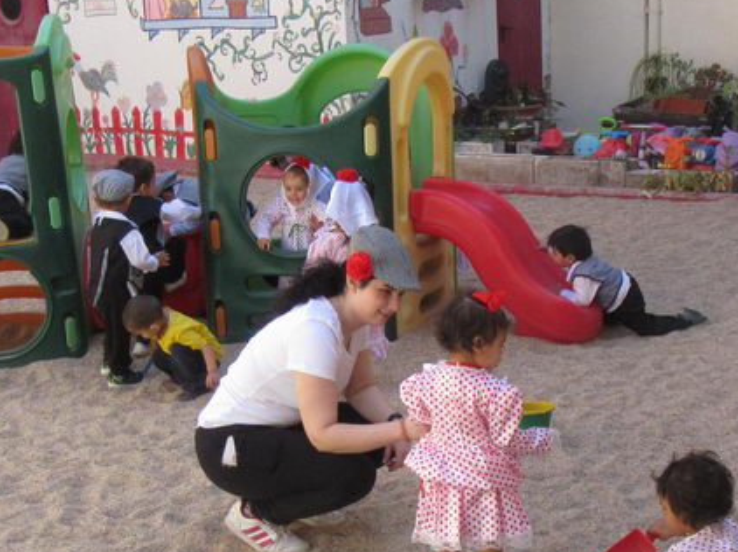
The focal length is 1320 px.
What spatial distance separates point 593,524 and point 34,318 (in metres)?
4.47

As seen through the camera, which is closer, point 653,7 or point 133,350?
point 133,350

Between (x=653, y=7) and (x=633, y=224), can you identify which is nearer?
(x=633, y=224)

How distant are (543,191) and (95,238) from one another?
5839 millimetres

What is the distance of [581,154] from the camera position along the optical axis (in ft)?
41.4

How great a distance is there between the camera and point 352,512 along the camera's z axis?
16.9 ft

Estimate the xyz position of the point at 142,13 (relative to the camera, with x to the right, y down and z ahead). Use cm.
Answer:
(-241, -278, 1440)

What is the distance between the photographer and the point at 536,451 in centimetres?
423

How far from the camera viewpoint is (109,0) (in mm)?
14559

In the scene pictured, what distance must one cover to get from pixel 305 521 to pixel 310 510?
1.35ft

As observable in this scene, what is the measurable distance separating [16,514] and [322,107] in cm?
431

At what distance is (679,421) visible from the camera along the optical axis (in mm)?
5886

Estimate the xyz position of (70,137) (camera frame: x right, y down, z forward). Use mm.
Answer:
(-1661, -765, 7484)

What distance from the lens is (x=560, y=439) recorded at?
5.79 m

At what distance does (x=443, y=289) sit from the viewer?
8123 millimetres

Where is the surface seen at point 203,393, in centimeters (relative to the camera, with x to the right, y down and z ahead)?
(-84, 61, 672)

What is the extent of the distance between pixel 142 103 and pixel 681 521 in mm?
11770

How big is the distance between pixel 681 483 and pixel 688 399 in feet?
8.78

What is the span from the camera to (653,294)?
8.31m

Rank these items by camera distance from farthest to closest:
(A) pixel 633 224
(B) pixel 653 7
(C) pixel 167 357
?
(B) pixel 653 7
(A) pixel 633 224
(C) pixel 167 357

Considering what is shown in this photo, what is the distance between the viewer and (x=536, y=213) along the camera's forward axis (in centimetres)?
1128

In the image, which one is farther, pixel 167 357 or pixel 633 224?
pixel 633 224

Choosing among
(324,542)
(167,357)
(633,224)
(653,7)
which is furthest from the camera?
(653,7)
